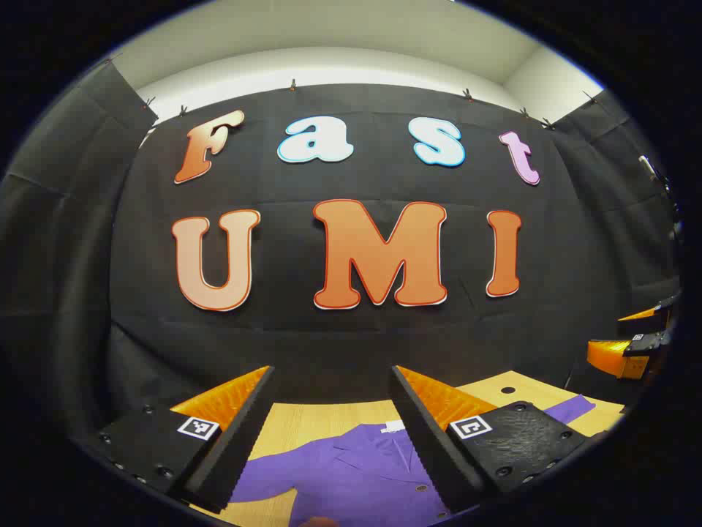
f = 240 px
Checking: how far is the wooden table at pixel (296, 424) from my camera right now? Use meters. Roughly 0.518m from the viewpoint.
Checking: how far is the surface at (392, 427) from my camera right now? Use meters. Roughly 0.491m from the viewpoint.
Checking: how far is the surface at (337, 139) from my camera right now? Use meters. Roughly 0.656m from the viewpoint.
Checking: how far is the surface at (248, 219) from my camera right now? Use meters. Roughly 0.625m from the viewpoint.
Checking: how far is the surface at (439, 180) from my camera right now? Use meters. Roughly 0.656m from the viewpoint.
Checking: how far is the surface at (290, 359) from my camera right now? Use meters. Roughly 0.623m from the viewpoint.
